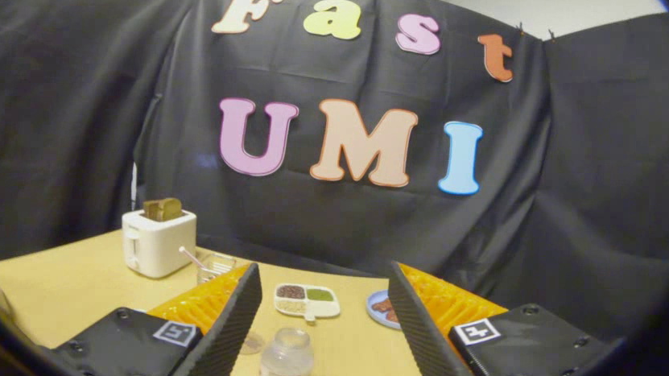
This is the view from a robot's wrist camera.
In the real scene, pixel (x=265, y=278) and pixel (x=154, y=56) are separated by 105.5 cm, point to point.
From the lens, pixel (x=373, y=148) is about 86.1 cm away.
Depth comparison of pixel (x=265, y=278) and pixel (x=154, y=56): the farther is pixel (x=154, y=56).
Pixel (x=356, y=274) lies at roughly 89.5 cm from the camera.
